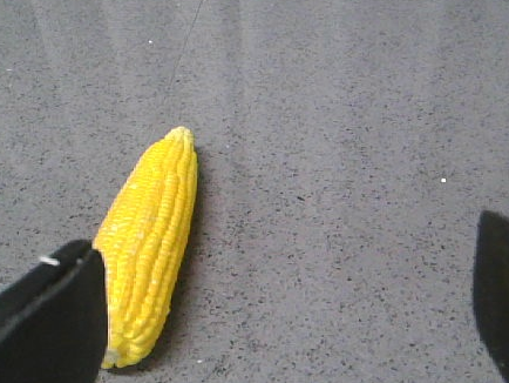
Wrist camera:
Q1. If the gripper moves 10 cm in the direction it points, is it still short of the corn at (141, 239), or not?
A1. Yes.

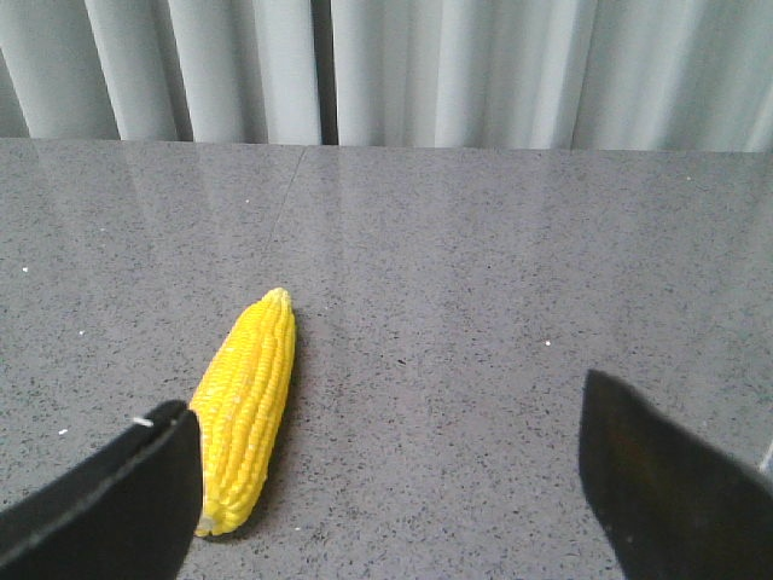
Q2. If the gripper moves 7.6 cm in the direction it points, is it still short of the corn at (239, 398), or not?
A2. Yes.

